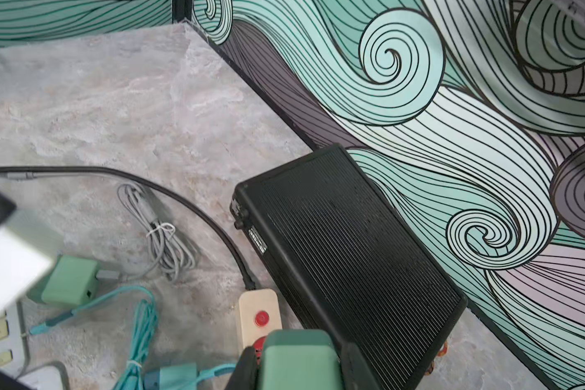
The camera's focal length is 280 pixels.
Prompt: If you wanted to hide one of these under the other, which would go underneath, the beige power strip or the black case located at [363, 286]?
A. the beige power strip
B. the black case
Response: A

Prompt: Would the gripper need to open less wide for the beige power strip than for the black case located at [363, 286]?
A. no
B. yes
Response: B

